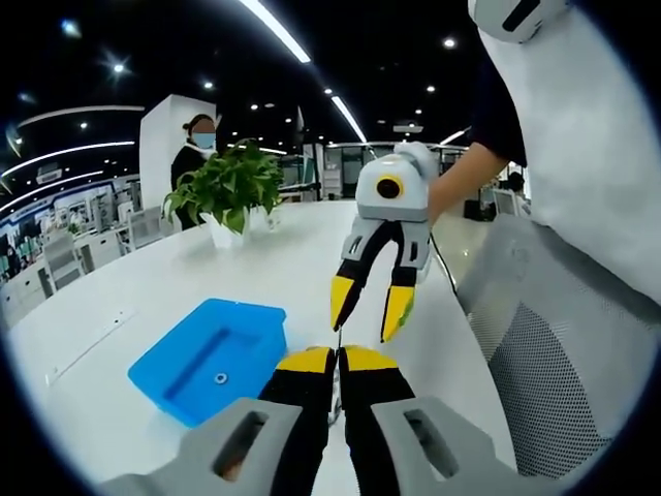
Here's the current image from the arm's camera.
1. Find the depth of point (348, 352). Report lengths in centimeters. Tell me briefly.
It's 10.1 centimetres away.
2. Find the depth of point (194, 274). Report lengths in centimeters. Tell me briefly.
It's 45.9 centimetres away.
3. Find the depth of point (346, 111). Report lengths in centimeters. Tell me briefly.
It's 407.4 centimetres away.
